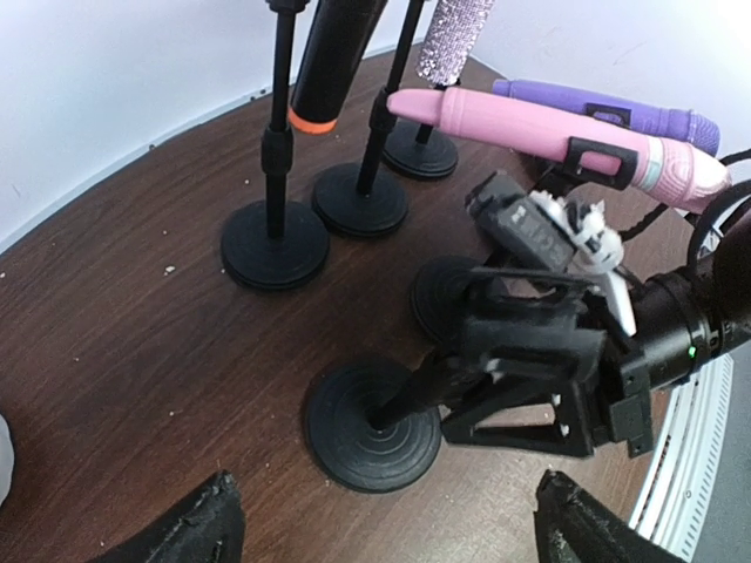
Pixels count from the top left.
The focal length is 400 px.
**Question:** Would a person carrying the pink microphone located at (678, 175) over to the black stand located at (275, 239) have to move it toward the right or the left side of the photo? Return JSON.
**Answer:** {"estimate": "left"}

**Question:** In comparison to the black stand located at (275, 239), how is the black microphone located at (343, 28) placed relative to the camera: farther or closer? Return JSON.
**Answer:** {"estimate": "closer"}

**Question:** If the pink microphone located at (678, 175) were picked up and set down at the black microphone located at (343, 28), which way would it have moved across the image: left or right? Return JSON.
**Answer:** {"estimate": "left"}

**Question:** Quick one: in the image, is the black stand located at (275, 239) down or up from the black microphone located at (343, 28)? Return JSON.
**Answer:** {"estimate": "down"}

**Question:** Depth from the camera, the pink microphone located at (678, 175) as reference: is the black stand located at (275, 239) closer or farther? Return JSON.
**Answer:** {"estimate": "farther"}

